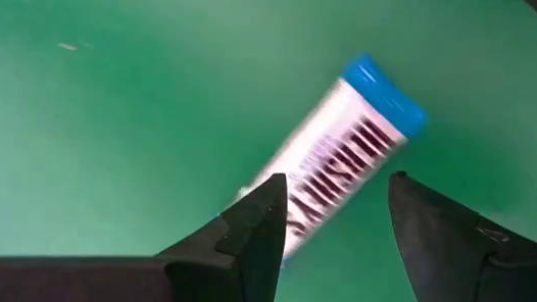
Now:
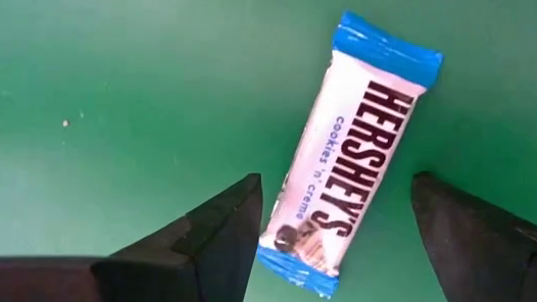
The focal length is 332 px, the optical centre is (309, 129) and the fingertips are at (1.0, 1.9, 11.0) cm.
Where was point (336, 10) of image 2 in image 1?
[346, 50]
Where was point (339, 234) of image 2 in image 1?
[296, 234]
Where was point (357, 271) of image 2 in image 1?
[303, 268]
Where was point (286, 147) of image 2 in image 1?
[264, 146]
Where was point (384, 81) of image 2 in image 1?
[376, 120]
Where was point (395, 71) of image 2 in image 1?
[386, 116]
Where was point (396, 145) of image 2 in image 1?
[368, 176]
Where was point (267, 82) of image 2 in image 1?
[267, 86]
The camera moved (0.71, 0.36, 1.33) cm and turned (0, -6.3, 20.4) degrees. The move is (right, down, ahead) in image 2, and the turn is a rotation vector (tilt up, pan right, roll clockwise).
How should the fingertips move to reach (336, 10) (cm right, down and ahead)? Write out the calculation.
In image 1: (346, 50)
Lens distortion: small
Without the rotation = (346, 50) rotated by (0, 6.3, -20.4) degrees = (352, 34)
Parallax in y = 34 - 10 = 24 px
Pixels from centre = 34 - 129 = -95 px
Depth = (focal length * move down - pixels from centre * move ahead) / parallax = (332 * 0.36 - (-95) * 1.33) / 24 = (119.52 - (-126.35)) / 24 = 245.87 / 24 = 10.2 cm
Right of the camera = (x - centre x) * depth / focal length = (336 - 309) * 10.2 / 332 = 0.8 cm
Down from the camera = (y - centre y) * depth / focal length = (10 - 129) * 10.2 / 332 = -3.7 cm
Offset = (right, down, depth) - fingertips = (0.8, -3.7, 10.2) - (1.0, 1.9, 11.0) = (-0.2, -5.6, -0.8) cm
Between the fingers? no
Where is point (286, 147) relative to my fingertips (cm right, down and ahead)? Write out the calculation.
In image 1: (264, 146)
Lens distortion: small
Without the rotation = (264, 146) rotated by (0, 6.3, -20.4) degrees = (309, 154)
Parallax in x = 309 - 286 = 23 px
Pixels from centre = 309 - 309 = 0 px
Depth = (focal length * move right - pixels from centre * move ahead) / parallax = (332 * 0.71 - 0 * 1.33) / 23 = (235.72 - 0) / 23 = 235.72 / 23 = 10.2 cm
Right of the camera = (x - centre x) * depth / focal length = (286 - 309) * 10.2 / 332 = -0.7 cm
Down from the camera = (y - centre y) * depth / focal length = (147 - 129) * 10.2 / 332 = 0.6 cm
Offset = (right, down, depth) - fingertips = (-0.7, 0.6, 10.2) - (1.0, 1.9, 11.0) = (-1.7, -1.3, -0.8) cm
Between the fingers? maybe
